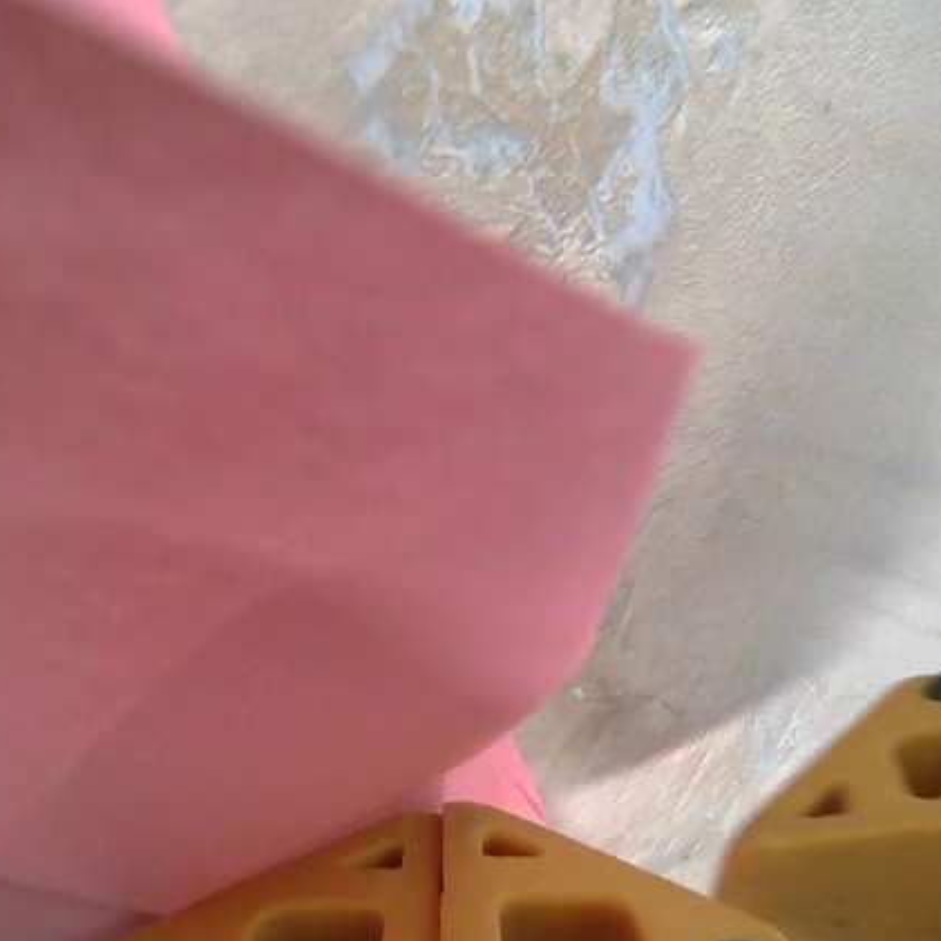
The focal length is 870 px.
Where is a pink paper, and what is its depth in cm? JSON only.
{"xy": [182, 495], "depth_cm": 6.0}
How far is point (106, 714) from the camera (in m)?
0.06
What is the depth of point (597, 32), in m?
0.07
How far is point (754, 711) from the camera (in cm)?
14.7
